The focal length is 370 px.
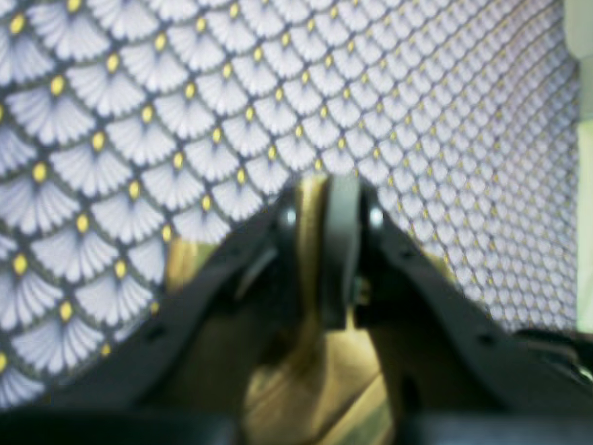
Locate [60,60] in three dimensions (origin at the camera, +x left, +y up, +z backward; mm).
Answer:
(110, 75, -176)

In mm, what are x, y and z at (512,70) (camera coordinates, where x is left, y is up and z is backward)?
(-274, 193, -445)

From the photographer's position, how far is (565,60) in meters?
0.557

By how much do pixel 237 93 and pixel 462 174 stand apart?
0.257 meters

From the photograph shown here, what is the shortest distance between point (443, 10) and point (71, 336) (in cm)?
40.7

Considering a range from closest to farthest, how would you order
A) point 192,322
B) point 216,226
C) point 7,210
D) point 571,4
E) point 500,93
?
point 192,322, point 7,210, point 216,226, point 500,93, point 571,4

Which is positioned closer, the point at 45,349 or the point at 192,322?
the point at 192,322

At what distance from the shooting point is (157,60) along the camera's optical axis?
0.201 metres

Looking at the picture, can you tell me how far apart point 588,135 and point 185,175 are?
726mm

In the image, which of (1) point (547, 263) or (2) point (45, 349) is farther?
(1) point (547, 263)

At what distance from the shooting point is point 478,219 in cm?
39.0

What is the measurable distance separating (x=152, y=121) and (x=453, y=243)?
0.970ft

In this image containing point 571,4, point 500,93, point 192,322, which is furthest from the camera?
point 571,4

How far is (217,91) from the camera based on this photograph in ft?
0.721

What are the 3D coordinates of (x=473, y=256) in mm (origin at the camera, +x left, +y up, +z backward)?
(-191, -36, -384)

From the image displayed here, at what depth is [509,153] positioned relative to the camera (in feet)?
1.439

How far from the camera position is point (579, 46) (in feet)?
1.962

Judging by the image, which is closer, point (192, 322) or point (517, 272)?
point (192, 322)

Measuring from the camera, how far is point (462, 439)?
4.0cm

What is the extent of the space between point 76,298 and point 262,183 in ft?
0.386

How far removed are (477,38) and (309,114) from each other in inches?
10.55

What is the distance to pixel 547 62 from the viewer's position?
513 mm

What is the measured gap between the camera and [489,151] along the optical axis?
0.409m
